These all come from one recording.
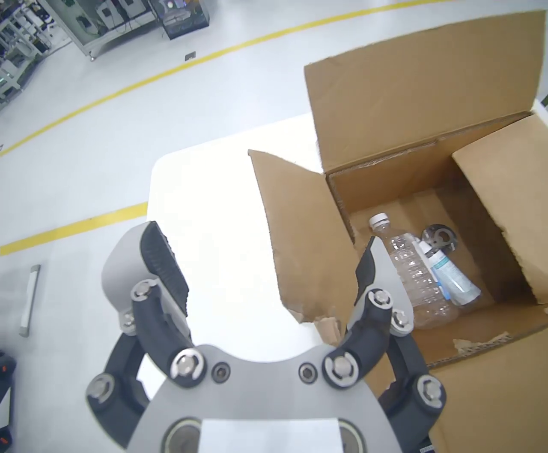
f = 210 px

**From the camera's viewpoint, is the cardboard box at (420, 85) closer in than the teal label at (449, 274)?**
Yes

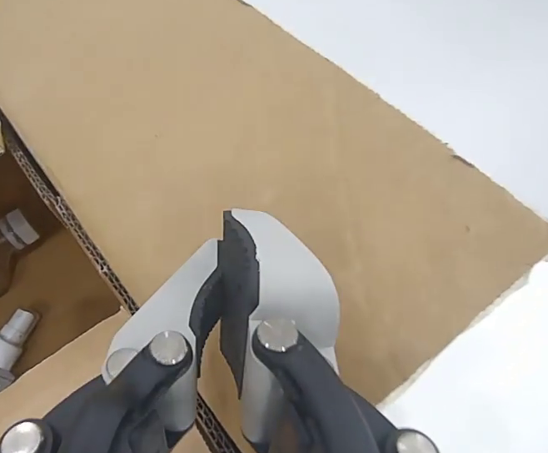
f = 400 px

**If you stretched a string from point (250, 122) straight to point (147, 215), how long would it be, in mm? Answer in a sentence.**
distance from point (250, 122) to point (147, 215) is roughly 55 mm

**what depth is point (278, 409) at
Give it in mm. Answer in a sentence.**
The picture puts point (278, 409) at a depth of 81 mm.

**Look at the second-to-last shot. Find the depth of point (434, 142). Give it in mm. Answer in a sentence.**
Seen from the camera, point (434, 142) lies at a depth of 255 mm.

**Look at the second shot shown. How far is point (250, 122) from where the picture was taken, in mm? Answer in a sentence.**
The camera sees point (250, 122) at a depth of 154 mm.

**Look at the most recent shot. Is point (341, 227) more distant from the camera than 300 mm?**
No

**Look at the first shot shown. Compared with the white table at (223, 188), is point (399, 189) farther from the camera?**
No

